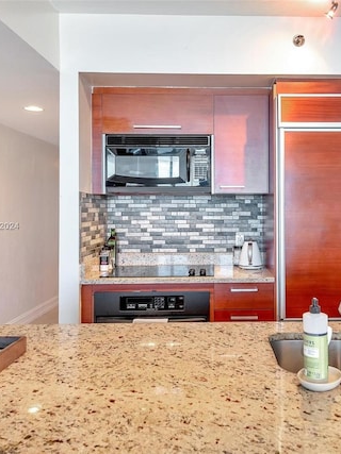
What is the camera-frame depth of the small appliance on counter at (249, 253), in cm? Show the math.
Opposite edges: (250, 240), (250, 269)
Physical size across the line of sight ≈ 21.3 cm
Size in the image = 269 − 240 = 29 px
Focal length ≈ 390 px
Depth = focal length × physical size ÷ size in the image = 390 × 21.3 ÷ 29 = 286.4 cm
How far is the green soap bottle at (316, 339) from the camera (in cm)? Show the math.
Opposite edges: (316, 297), (317, 382)
Physical size across the line of sight ≈ 20.7 cm
Size in the image = √((317 − 316)² + (382 − 297)²) = 85 px
Depth = focal length × physical size ÷ size in the image = 390 × 20.7 ÷ 85 = 95.0 cm
